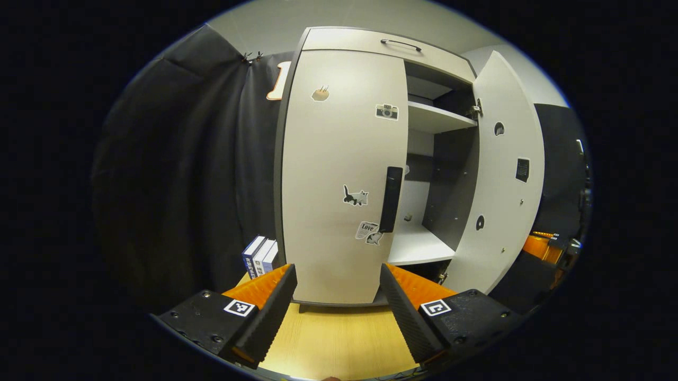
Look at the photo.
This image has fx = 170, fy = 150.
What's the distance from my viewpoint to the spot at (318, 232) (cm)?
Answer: approx. 34.9 centimeters
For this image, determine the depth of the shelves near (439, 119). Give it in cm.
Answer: approx. 37.7 centimeters
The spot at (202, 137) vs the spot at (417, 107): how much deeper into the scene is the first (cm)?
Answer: approx. 12.4 centimeters
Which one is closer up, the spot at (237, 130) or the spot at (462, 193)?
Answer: the spot at (462, 193)
